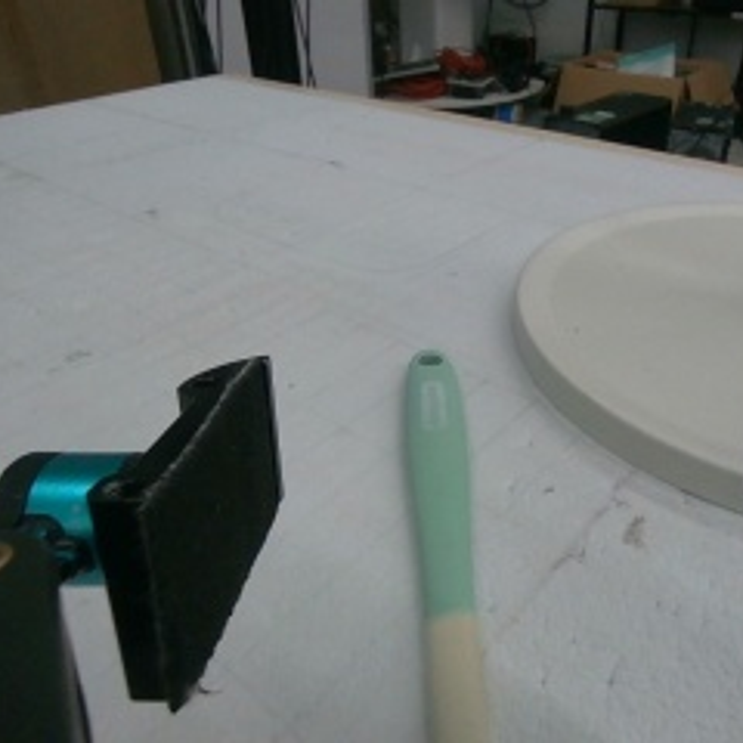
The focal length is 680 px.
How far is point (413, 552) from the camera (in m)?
0.167
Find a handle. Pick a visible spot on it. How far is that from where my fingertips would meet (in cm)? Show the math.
Where the fingertips would meet: at (499, 409), depth ~ 11.2 cm
Handle: at (441, 465), depth ~ 18.7 cm
Forward = object depth - fingertip depth = 18.7 - 11.2 = 7.5 cm
Right of the fingertips ~ -1.0 cm
Down from the fingertips ~ 2.0 cm
Total distance = sqrt(forward**2 + right**2 + down**2) = sqrt(7.5**2 + (-1.0)**2 + 2.0**2) = 7.8 cm
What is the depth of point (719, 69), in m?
2.549
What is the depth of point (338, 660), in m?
0.143
